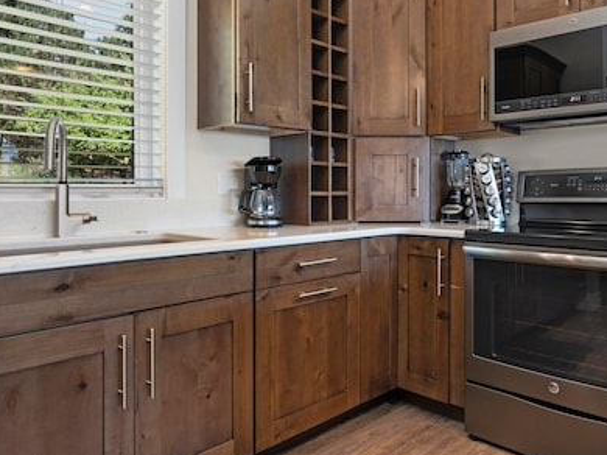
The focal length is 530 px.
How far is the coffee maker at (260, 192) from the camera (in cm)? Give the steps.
Edge pixels: (260, 156), (260, 227)
Real span ≈ 35.3 cm
Span in the image = 227 − 156 = 71 px
Depth = focal length × real span ÷ span in the image = 530 × 35.3 ÷ 71 = 263.5 cm
